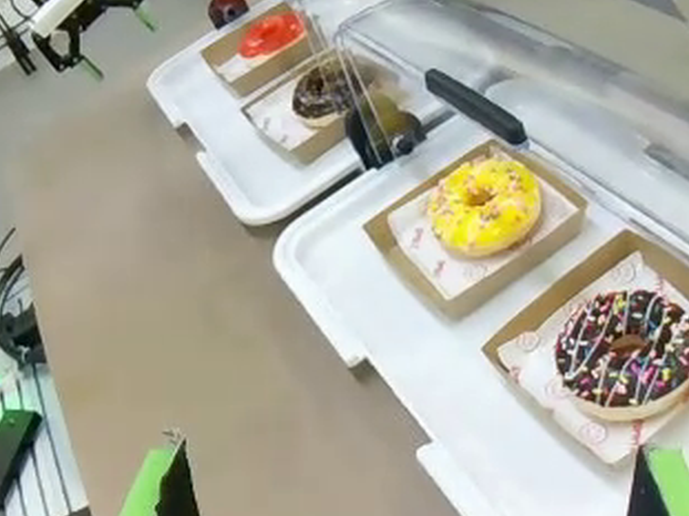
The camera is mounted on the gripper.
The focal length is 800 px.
Please work out how wide the yellow donut @ (486, 207) is. Roughly is fine. I'd put it at 0.09 m.
What distance separates the white display tray @ (535, 494) from the camera? Roughly is fine. Roughly 0.48 m from the viewpoint.
I want to know how far the sprinkled chocolate donut @ (628, 351) is from the yellow donut @ (486, 207). Roughly is fine. Close to 0.19 m.
What's the distance to the yellow donut @ (486, 207) from the camera position? Roughly is fine. 0.63 m or so.
Based on this photo, what's the distance between the white display tray @ (535, 494) and the cardboard tray @ (530, 255)? Roughly is fine. Close to 0.19 m.
Which has the lower depth value, the sprinkled chocolate donut @ (628, 351) or the cardboard tray @ (530, 255)? The sprinkled chocolate donut is nearer.
